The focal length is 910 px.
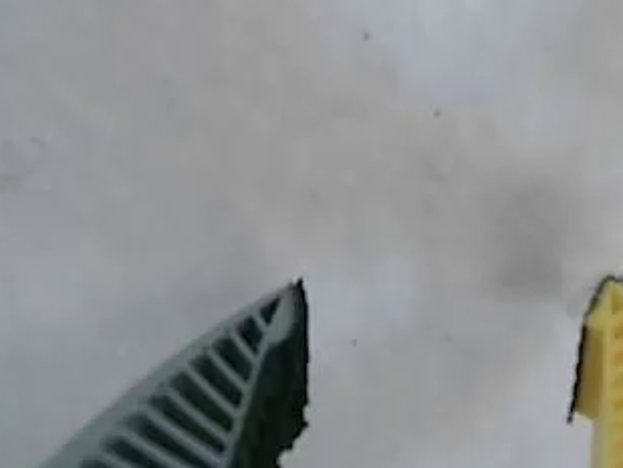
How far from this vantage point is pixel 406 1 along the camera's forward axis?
0.486ft

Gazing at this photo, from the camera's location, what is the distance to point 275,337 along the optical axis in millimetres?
119

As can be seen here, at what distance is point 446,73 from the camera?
0.150 meters

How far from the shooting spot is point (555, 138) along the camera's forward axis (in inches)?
5.87
